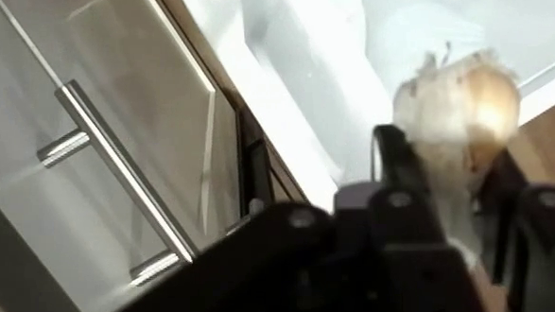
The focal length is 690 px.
- Between pixel (296, 230) and the drawer handle at pixel (123, 174), what's closest to the camera?
= pixel (296, 230)
- Give me the range from the camera to pixel (320, 187). Report lengths in millimetres. Leave out the unit.
= 330
- I want to know how far pixel (467, 308) is from the camera. Report lengths in millimetres. Leave out the unit.
= 92
- Of pixel (359, 9) and pixel (480, 252), which is a longer way from the camera?
= pixel (359, 9)
- Judge whether pixel (443, 301) lies more than 130 mm away from the camera. Reply YES or NO.
= NO
